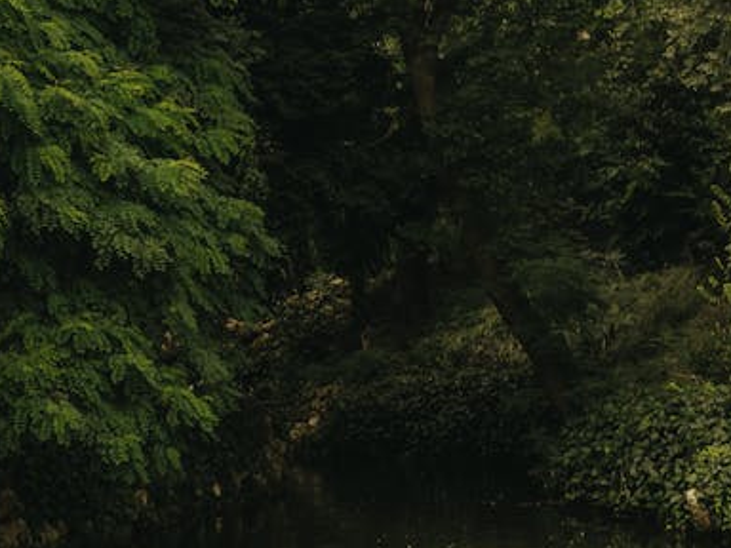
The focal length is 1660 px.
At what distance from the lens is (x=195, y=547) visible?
23.2 metres

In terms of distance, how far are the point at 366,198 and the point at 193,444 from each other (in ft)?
15.7

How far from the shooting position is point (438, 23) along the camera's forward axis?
2751 cm

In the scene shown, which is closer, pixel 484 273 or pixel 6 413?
pixel 6 413

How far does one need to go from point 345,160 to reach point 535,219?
3.40 metres

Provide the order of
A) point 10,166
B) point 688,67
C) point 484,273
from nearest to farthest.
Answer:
point 10,166, point 688,67, point 484,273

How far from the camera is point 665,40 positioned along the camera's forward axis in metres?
24.8

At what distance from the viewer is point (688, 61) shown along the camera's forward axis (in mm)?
21993

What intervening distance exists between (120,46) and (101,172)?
2880 mm

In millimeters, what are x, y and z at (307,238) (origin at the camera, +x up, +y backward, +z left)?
(574, -27037, 946)

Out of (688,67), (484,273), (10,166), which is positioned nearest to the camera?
(10,166)

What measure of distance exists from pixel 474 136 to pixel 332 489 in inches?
292

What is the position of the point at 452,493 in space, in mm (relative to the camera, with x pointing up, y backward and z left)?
(-3662, -27726, -1443)

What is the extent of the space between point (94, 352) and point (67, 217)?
5.42ft

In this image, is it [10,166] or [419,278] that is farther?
[419,278]

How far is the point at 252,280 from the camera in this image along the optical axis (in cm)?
2244

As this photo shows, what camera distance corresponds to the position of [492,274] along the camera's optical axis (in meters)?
26.9

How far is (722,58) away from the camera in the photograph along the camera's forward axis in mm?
21776

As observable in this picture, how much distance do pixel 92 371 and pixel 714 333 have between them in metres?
10.5

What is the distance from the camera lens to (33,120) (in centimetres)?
1776

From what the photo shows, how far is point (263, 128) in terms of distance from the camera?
26.4 m

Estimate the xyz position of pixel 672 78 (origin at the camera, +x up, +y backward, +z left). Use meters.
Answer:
(3.19, -27.13, -5.03)
